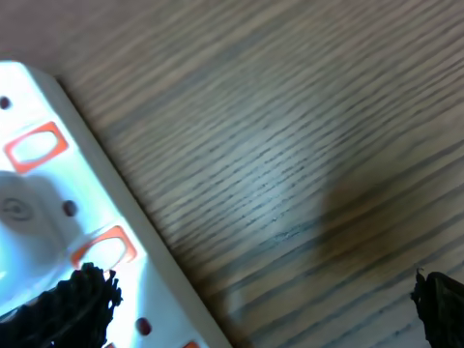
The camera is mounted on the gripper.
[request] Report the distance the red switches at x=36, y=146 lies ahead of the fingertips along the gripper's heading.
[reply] 5.0 centimeters
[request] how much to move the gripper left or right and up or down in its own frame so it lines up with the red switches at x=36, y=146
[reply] left by 9.9 centimeters, up by 2.7 centimeters
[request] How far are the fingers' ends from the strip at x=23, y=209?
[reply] 8.8 centimeters
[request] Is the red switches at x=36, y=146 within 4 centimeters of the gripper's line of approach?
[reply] nope
